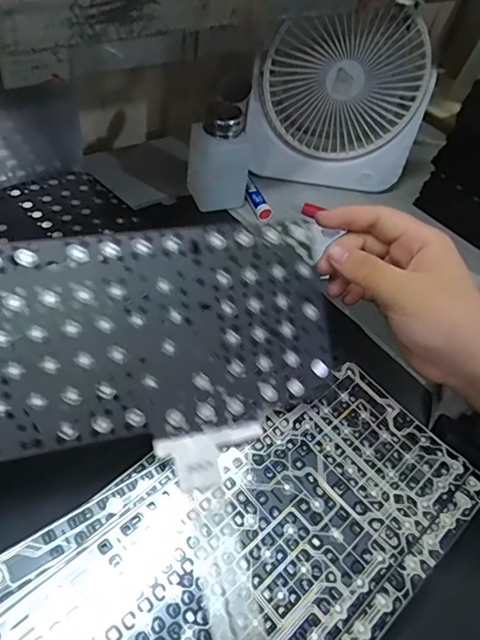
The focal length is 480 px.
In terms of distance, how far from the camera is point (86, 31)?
0.819 ft

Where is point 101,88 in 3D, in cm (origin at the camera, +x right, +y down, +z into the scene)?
(-16.6, -27.7, 57.6)

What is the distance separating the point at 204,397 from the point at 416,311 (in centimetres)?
14.1

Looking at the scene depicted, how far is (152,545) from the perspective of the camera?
26.2 cm

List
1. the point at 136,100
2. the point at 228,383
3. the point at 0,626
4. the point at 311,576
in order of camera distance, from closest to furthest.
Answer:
the point at 0,626 < the point at 311,576 < the point at 228,383 < the point at 136,100

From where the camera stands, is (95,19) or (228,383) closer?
(95,19)

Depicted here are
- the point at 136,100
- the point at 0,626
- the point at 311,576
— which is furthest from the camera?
the point at 136,100

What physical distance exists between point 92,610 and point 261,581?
3.46 inches

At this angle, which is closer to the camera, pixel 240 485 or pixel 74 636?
pixel 74 636

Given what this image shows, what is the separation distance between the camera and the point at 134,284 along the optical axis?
290 mm

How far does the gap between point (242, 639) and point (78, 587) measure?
8.7 centimetres

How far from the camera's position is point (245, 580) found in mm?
259

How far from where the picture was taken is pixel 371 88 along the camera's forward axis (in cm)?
51.1

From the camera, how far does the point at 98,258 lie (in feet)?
0.940

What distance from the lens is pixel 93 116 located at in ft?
1.946

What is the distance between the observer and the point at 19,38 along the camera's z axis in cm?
23.3

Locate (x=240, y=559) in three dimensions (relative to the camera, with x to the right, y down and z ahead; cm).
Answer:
(0.0, 13.2, 26.4)

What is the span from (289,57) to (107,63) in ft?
0.701

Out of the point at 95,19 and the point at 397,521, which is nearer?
the point at 95,19

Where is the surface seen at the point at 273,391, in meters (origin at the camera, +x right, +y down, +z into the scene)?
(0.022, 0.046, 0.308)

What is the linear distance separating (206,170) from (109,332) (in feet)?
0.918

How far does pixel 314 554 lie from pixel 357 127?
44.3 cm

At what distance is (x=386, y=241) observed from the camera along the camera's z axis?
329 mm
